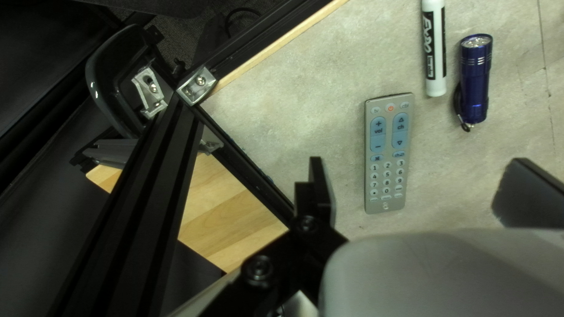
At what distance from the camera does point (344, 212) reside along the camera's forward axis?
418mm

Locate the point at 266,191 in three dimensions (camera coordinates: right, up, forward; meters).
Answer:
(-0.018, -0.037, 0.360)

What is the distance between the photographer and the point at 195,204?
1.265ft

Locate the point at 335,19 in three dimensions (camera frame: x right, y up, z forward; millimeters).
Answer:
(46, 121, 270)

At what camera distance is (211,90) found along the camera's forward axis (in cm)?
29.8

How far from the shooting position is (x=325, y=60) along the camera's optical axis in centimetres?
29.1

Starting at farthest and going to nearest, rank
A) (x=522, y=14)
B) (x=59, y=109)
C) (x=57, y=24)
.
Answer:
(x=57, y=24), (x=59, y=109), (x=522, y=14)

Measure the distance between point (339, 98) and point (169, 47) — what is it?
1006 millimetres

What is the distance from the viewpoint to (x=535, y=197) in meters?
0.13

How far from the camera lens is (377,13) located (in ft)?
0.89

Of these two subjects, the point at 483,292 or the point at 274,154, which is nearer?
the point at 483,292

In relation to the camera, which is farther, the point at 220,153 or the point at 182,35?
the point at 182,35

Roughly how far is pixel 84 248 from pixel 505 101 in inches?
15.74

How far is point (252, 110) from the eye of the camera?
0.31 meters

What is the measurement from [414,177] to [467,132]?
8.6cm

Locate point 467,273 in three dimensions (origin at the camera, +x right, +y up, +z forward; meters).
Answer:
(0.041, -0.026, 0.070)

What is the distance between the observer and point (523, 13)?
284 mm

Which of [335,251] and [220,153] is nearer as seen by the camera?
[335,251]

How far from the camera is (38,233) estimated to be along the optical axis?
0.54 metres

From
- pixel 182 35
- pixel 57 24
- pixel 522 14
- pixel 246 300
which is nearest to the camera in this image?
pixel 246 300

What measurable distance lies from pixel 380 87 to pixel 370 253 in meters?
0.27

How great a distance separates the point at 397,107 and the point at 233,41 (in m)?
0.17

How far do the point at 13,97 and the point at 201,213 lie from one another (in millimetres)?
527
